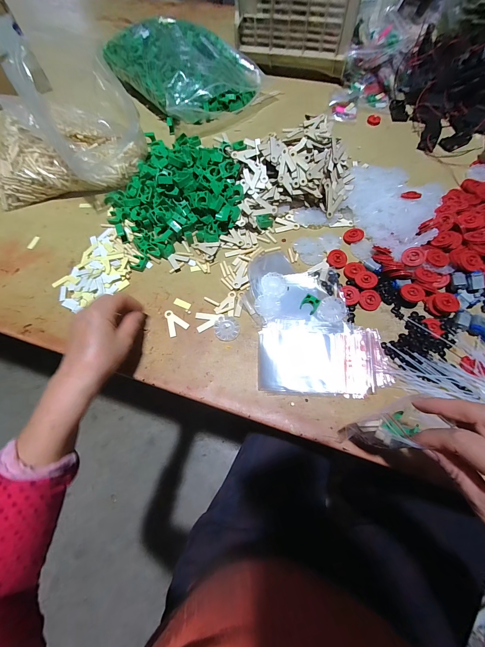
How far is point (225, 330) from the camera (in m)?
0.389
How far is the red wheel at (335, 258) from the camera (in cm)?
43.8
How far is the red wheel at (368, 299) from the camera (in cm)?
40.7
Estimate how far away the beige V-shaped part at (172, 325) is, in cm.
40.2
